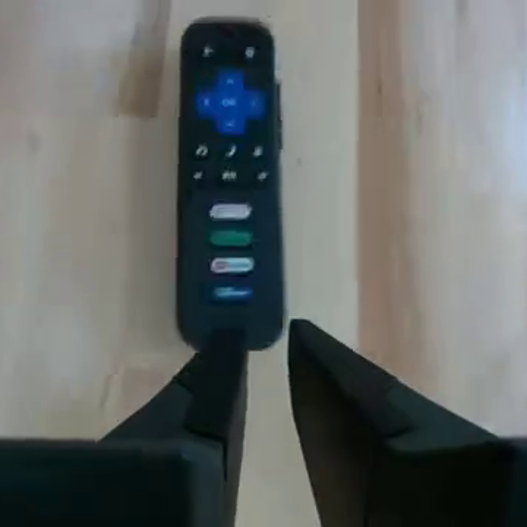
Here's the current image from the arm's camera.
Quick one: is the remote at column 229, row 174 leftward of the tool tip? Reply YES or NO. YES
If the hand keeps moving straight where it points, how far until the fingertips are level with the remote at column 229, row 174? 8.7 centimeters from the fingertips.
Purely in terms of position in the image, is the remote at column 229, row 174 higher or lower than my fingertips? The remote at column 229, row 174 is higher in the image.
